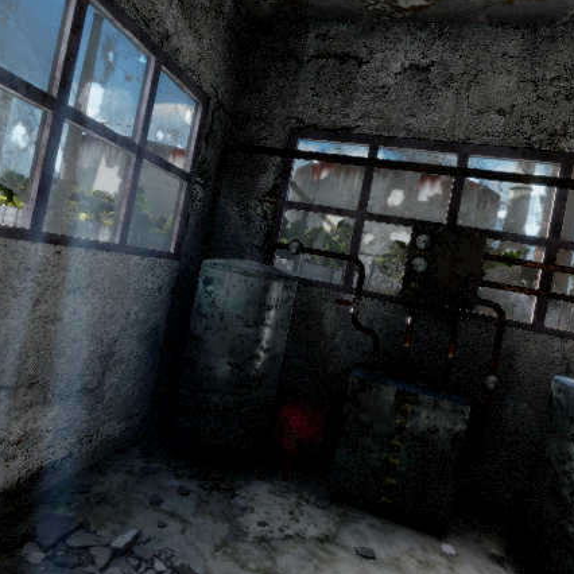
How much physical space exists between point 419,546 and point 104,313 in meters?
4.47

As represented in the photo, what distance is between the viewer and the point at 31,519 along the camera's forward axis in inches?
162

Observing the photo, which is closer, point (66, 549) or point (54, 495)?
point (66, 549)

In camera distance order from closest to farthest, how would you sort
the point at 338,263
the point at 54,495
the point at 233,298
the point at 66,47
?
the point at 66,47 → the point at 54,495 → the point at 233,298 → the point at 338,263

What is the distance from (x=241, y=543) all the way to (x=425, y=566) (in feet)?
6.48

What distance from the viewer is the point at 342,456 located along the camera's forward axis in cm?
576

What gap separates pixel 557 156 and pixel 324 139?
3260mm

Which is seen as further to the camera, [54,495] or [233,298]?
[233,298]

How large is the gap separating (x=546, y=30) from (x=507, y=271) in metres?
36.6

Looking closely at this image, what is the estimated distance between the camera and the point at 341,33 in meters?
6.77

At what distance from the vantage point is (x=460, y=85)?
6369 millimetres

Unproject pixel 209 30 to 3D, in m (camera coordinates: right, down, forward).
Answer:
(-1.10, -3.63, 5.75)

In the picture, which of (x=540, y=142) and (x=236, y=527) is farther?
(x=540, y=142)

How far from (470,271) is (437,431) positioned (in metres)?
2.11

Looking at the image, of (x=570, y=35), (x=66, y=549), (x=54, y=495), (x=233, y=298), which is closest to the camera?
(x=66, y=549)

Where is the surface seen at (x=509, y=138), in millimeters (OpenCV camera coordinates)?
(3135, -2139, 6229)

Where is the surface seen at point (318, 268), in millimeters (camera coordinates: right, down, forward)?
(2754, -1838, 39975)

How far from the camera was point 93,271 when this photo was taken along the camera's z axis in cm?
453

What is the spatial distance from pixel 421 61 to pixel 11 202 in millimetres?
63992

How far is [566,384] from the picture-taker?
506cm

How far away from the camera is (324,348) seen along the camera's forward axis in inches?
269

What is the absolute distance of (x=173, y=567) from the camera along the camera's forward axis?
13.0 feet

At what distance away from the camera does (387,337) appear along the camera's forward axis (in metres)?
6.62
